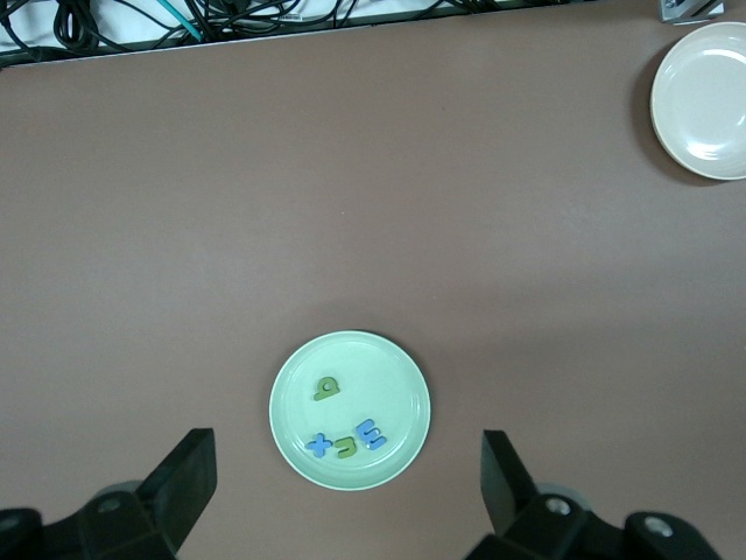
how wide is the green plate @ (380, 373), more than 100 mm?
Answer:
yes
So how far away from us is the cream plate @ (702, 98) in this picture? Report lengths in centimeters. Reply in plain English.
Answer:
Looking through the camera, the cream plate @ (702, 98) is about 59.0 cm away.
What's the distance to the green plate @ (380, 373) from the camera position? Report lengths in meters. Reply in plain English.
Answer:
The green plate @ (380, 373) appears at a camera distance of 0.583 m.
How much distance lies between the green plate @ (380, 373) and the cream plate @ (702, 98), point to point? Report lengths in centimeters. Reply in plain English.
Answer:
Measured in 3D, the distance from the green plate @ (380, 373) to the cream plate @ (702, 98) is 55.6 cm.
